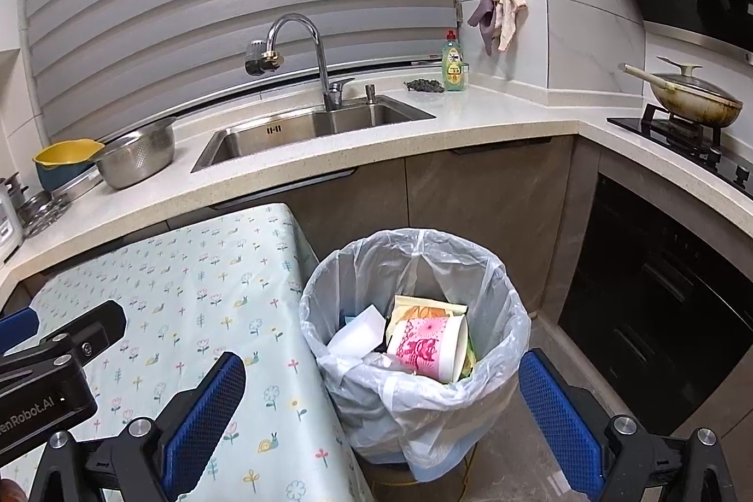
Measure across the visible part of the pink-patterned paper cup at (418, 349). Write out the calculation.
Actual span ~ 9.2 cm
Opposite edges: (387, 349), (465, 349)
Apparent span = 465 - 387 = 78 px
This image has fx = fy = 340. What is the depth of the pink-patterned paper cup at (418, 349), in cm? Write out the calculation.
Depth = focal length * actual span / apparent span = 340 * 9.2 / 78 = 40.1 cm
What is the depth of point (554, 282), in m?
1.067
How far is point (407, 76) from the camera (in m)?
1.100
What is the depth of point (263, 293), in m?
0.398
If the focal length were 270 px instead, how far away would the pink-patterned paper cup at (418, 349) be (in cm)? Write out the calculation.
Depth = focal length * actual span / apparent span = 270 * 9.2 / 78 = 31.8 cm
